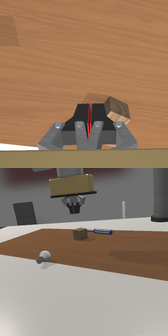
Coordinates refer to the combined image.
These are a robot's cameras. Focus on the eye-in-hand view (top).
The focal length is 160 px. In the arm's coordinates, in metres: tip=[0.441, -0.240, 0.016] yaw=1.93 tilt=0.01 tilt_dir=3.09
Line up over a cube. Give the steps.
Cube: at (117, 110)
Where the gripper would land: (94, 59)
Offset right in the picture ≈ 0.032 m
Offset up in the picture ≈ -0.070 m
Picture right, in the arm's axes = (cos(yaw), sin(yaw)) = (cos(1.93), sin(1.93)) = (-0.352, 0.936)
Picture up, in the arm's axes = (-sin(yaw), cos(yaw)) = (-0.936, -0.352)
Move = offset right · picture right + offset up · picture up = 0.032 · (-0.352, 0.936) + (-0.070) · (-0.936, -0.352) = (0.054, 0.055) m
New position = tip + move = (0.441, -0.240) + (0.054, 0.055) = (0.495, -0.185) m
Distance to move = √(0.054² + 0.055²) = 0.077 m
Lined up before moving (within 0.02 m)? 0.077 ≥ 0.02, so no
